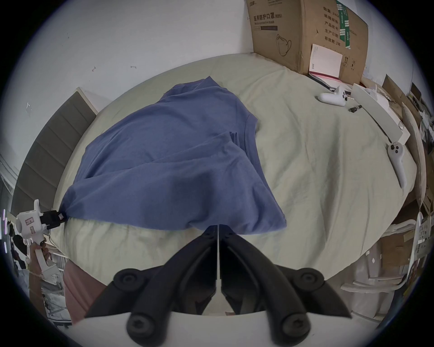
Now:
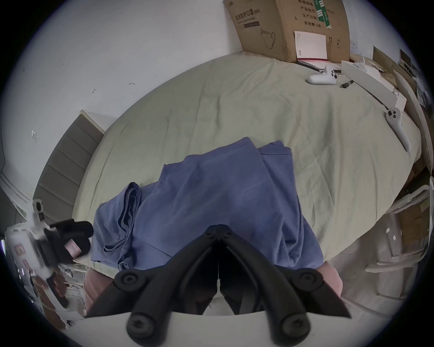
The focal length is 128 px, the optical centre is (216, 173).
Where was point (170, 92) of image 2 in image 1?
[171, 82]
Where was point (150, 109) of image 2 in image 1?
[146, 96]
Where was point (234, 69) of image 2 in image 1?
[242, 69]
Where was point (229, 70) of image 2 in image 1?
[237, 70]
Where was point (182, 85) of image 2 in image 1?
[185, 77]
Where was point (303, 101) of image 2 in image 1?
[311, 120]
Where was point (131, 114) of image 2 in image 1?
[127, 99]
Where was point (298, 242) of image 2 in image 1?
hidden
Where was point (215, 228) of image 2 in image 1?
on the gripper
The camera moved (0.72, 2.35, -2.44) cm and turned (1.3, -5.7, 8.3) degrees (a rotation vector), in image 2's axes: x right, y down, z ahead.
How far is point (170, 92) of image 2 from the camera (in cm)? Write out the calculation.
Match in image 1: (171, 82)
Lens distortion: too large to triangulate
Estimated depth: about 53.2 cm
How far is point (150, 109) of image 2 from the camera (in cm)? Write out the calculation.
Match in image 1: (146, 96)
Lens distortion: too large to triangulate
Estimated depth: about 51.5 cm
